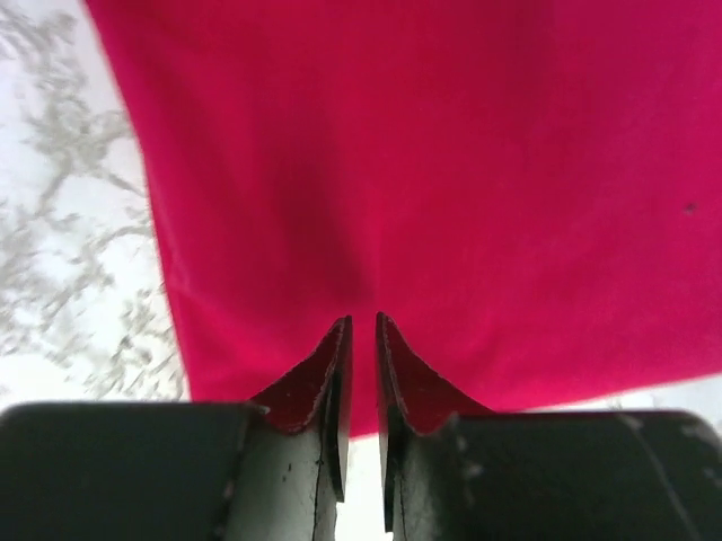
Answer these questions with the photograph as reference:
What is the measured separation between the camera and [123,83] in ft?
0.433

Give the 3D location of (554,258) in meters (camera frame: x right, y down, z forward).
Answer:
(0.072, -0.005, 0.170)

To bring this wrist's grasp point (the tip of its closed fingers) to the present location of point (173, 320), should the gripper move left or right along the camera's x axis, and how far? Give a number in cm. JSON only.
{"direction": "left", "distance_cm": 6.9}

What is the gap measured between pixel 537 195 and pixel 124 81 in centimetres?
14.1

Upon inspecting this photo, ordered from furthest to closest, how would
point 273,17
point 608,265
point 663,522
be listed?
point 608,265, point 273,17, point 663,522

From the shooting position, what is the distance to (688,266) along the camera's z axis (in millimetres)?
180

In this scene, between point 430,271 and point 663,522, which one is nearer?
point 663,522

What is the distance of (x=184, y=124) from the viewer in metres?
0.138

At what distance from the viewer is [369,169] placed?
151 mm

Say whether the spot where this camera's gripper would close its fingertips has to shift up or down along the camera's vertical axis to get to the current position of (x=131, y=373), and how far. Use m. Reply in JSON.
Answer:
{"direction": "down", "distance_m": 0.019}

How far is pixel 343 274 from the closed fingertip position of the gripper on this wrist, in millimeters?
23

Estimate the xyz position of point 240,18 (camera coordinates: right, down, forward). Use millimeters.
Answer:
(-38, -75, 130)

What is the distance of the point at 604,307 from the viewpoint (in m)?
0.181

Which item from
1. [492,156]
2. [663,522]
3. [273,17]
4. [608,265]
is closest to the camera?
[663,522]

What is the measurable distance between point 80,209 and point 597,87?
0.178 metres

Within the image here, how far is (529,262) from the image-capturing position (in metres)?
0.169

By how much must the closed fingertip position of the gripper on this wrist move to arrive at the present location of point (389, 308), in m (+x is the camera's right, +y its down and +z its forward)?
(0.010, -0.005, 0.018)

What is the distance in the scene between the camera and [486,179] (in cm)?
15.7

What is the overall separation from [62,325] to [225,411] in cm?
15.2

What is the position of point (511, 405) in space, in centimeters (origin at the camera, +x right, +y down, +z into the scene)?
(6.2, 5.7, 18.8)

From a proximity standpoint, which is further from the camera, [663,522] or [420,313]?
[420,313]

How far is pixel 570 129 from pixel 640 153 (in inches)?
1.19

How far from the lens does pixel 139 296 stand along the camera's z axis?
155 mm

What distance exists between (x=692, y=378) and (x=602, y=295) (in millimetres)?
70

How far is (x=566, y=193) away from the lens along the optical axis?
6.39 inches

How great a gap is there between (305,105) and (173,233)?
0.201 feet
